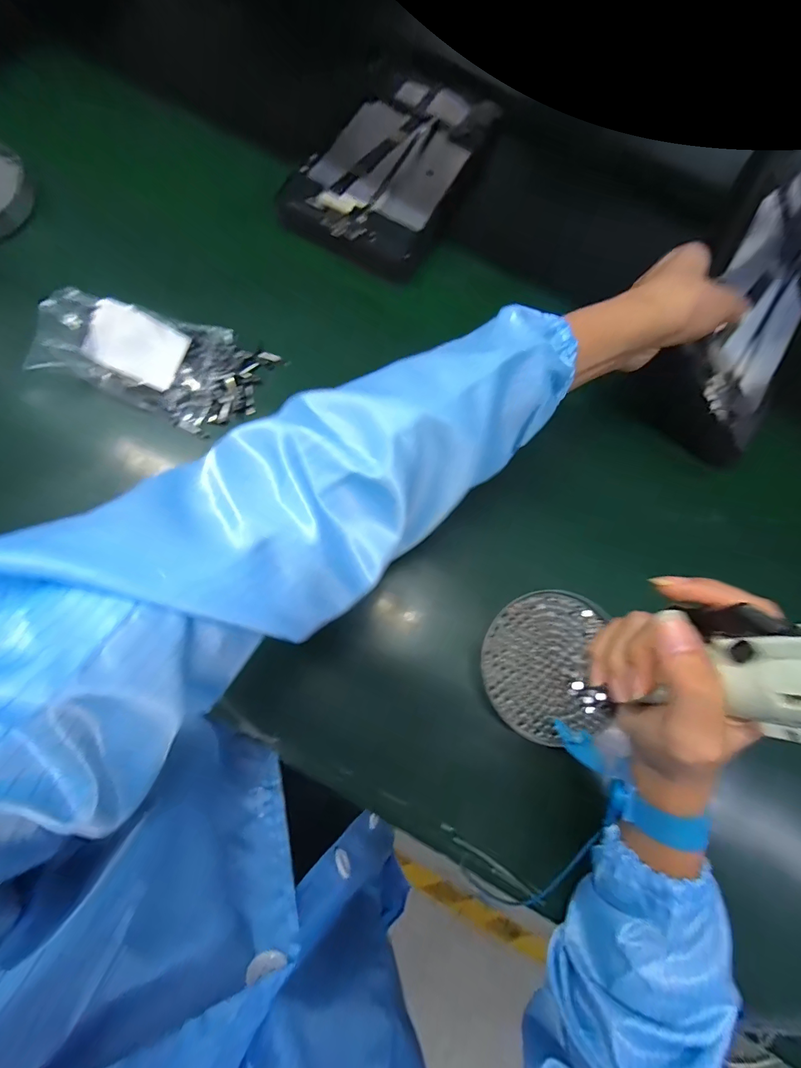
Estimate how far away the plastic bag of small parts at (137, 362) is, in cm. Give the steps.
Edges: (36, 313), (255, 399)
True span ~ 20.4 cm
Apparent span = sqrt((255 - 36)**2 + (399 - 313)**2) = 235 px
Focal length ~ 400 px
Depth = focal length * true span / apparent span = 400 * 20.4 / 235 = 34.7 cm
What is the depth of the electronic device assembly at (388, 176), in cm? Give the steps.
Edges: (442, 83), (337, 252)
True span ~ 21.4 cm
Apparent span = sqrt((442 - 337)**2 + (252 - 83)**2) = 199 px
Depth = focal length * true span / apparent span = 400 * 21.4 / 199 = 43.0 cm
